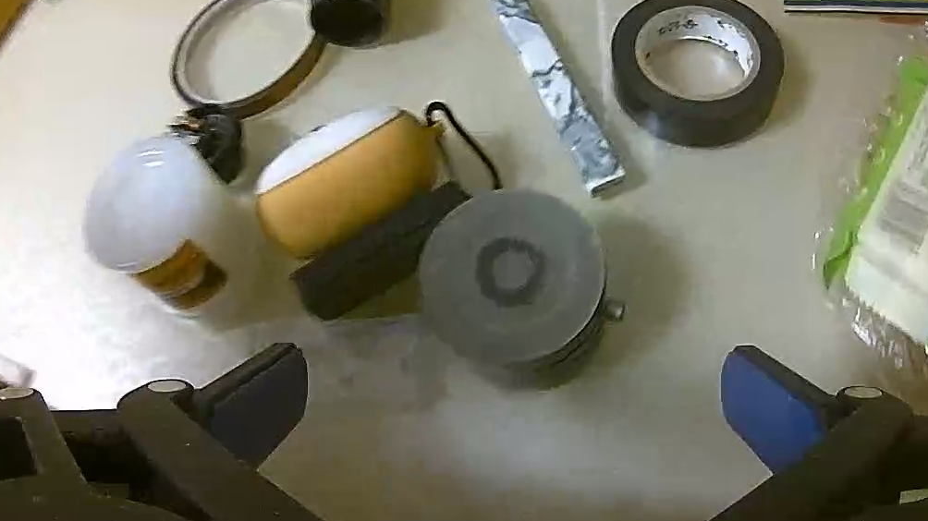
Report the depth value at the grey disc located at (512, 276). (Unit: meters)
0.209 meters

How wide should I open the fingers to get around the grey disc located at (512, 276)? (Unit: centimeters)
5.6 centimeters

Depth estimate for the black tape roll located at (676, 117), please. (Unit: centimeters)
26.0 centimeters

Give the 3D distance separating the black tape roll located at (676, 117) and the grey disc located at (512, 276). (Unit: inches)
3.8 inches

